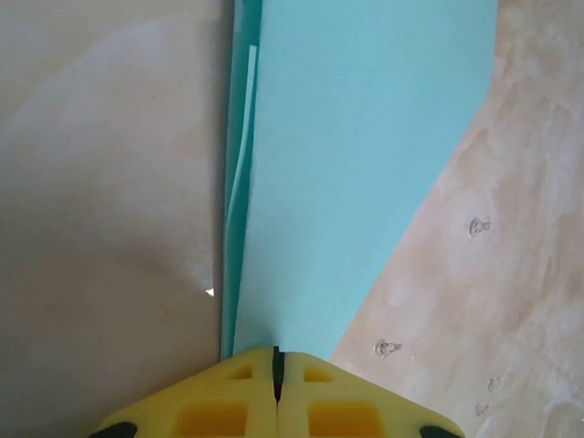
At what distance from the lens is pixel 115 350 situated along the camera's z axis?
2.87 inches

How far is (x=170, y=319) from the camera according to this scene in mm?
79

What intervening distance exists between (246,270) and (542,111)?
138 mm

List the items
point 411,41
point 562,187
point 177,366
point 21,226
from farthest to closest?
1. point 562,187
2. point 411,41
3. point 177,366
4. point 21,226

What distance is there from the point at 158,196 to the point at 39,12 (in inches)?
1.20

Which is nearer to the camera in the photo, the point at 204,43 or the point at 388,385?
the point at 204,43

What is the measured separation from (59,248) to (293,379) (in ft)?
0.142

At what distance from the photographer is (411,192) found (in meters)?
0.123

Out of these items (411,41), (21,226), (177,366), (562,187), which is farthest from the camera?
(562,187)

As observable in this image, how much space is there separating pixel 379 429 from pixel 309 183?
50 millimetres

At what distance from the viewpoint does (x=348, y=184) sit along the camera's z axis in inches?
4.17

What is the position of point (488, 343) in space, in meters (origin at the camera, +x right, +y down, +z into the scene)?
(0.072, 0.046, 0.171)

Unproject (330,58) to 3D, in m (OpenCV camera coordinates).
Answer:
(0.008, -0.034, 0.096)

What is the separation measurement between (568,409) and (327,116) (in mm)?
253

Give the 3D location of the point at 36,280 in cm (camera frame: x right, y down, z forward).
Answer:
(-3.6, 0.9, 6.3)

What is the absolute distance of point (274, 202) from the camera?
92 millimetres

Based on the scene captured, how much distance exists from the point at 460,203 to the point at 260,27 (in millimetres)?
86

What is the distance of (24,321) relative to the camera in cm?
6.3

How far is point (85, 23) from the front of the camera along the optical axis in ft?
0.201

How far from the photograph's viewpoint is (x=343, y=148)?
10.3 cm

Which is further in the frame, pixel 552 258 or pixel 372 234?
pixel 552 258

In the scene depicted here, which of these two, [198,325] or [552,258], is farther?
[552,258]

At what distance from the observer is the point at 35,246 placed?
6.2cm
